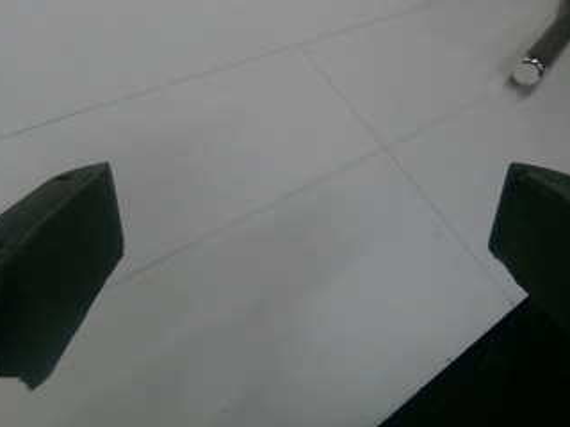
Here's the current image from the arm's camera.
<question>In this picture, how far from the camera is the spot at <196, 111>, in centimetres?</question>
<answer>21.3 centimetres</answer>
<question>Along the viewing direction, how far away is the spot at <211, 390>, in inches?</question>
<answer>6.0 inches</answer>
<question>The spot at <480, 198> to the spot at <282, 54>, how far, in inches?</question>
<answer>5.9 inches</answer>
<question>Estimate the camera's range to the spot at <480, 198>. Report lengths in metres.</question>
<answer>0.224 metres</answer>
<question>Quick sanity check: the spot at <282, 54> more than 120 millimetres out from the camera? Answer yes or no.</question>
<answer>yes</answer>
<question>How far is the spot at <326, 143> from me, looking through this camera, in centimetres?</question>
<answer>22.1 centimetres</answer>
